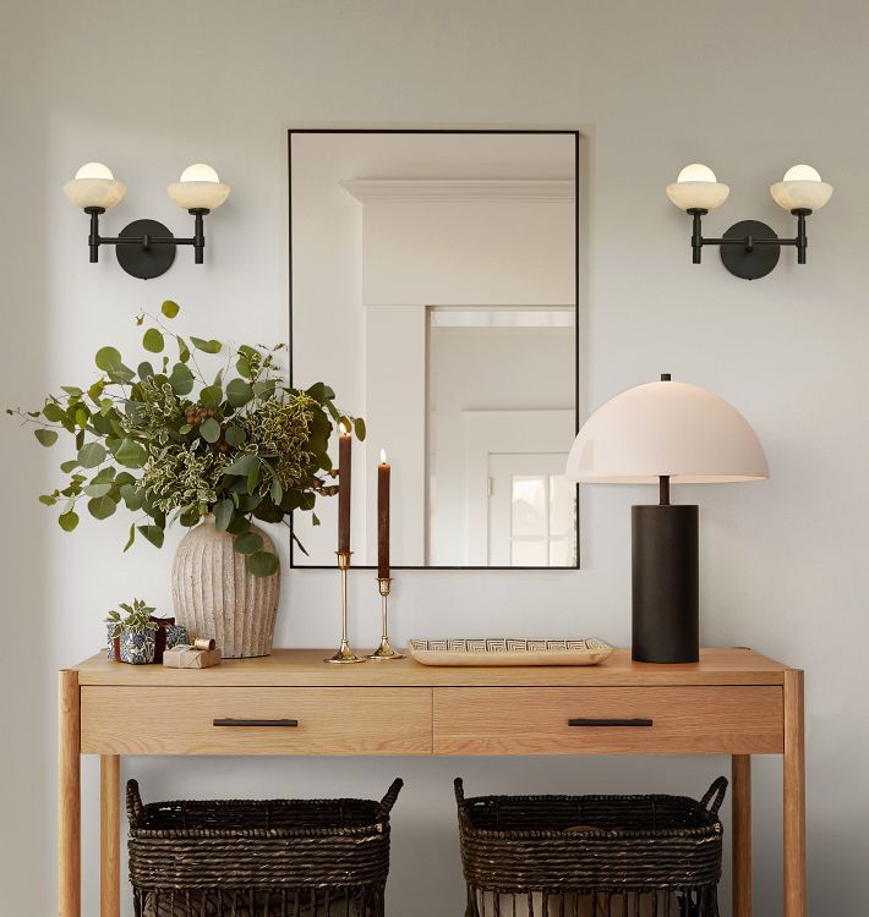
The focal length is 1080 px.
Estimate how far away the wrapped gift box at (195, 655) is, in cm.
214.6
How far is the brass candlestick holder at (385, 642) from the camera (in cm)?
235.7
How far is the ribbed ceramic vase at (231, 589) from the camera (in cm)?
229.3
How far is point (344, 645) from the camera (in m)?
2.330
